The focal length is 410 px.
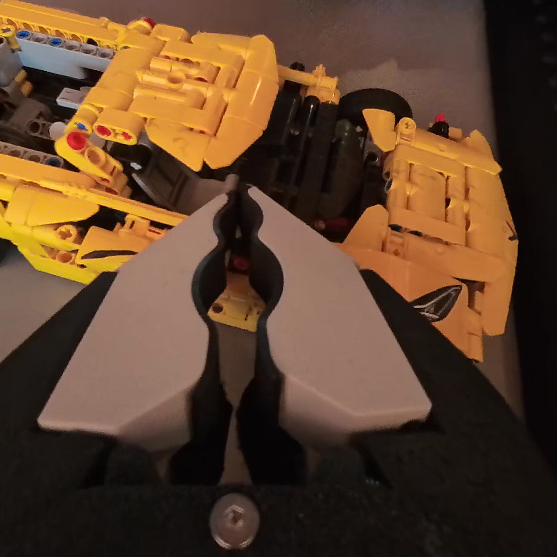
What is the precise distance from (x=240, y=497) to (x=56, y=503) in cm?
2.3

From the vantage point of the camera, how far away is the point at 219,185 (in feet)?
0.496

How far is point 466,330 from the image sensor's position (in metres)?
0.144

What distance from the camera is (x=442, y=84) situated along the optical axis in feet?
0.857

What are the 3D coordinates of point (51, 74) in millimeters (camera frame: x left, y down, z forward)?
(108, -97, 177)

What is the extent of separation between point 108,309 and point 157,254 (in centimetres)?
2.1

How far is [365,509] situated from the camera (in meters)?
0.055

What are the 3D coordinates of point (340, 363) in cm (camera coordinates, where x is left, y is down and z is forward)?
(-1.1, 1.5, 7.8)

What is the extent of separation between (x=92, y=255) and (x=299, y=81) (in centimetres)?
11.5

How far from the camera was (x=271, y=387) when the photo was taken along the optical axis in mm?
79

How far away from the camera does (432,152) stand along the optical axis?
17.2 cm

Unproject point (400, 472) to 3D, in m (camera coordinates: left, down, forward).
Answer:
(-0.017, 0.027, 0.063)

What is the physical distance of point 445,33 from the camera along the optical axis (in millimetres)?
285

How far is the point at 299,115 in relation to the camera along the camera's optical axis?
0.167 metres

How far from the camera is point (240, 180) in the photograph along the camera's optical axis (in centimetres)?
14.5
